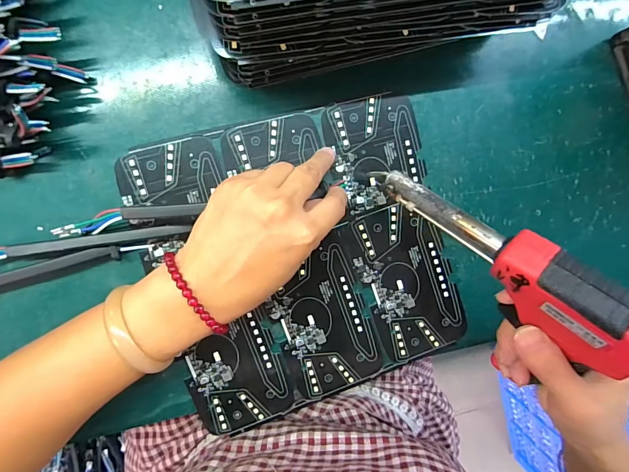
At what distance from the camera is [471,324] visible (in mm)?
318

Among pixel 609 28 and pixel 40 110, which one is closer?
pixel 40 110

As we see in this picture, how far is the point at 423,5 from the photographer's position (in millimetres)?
220

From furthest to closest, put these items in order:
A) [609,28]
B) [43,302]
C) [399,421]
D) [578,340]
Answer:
[399,421] → [609,28] → [43,302] → [578,340]

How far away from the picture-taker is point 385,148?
0.975ft

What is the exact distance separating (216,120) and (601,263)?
0.353 metres

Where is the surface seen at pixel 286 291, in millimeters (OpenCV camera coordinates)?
(-22, 45, 295)

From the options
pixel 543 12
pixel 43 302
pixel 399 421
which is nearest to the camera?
pixel 543 12

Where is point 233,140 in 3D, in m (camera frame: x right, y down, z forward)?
(-0.062, -0.073, 0.281)

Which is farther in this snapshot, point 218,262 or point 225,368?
point 225,368

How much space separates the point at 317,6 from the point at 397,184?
0.117 meters

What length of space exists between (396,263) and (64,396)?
24.5 centimetres

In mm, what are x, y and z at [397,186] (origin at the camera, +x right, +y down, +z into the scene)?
(57, -34, 249)

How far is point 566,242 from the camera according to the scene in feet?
1.059

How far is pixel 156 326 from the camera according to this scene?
0.716 ft

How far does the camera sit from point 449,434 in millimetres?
445

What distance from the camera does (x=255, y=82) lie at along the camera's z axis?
10.69 inches

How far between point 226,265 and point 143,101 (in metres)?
0.149

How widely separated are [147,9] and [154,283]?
20.0 centimetres

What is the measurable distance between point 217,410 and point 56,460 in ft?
2.195

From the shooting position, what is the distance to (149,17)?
0.266 metres

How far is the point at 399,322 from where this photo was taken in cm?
31.1

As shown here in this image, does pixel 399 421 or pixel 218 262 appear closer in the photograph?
pixel 218 262
